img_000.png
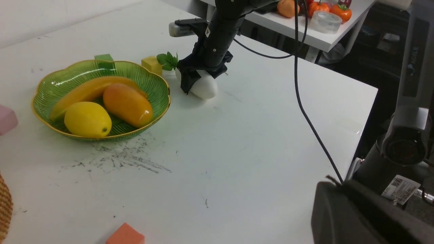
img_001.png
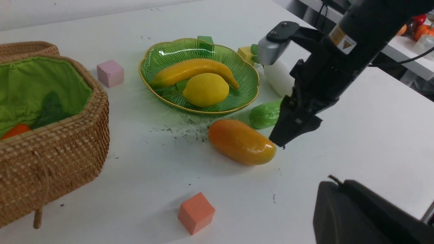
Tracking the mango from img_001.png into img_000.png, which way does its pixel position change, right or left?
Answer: left
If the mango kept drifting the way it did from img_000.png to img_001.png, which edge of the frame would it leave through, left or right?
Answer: right
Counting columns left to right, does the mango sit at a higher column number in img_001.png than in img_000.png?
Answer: yes
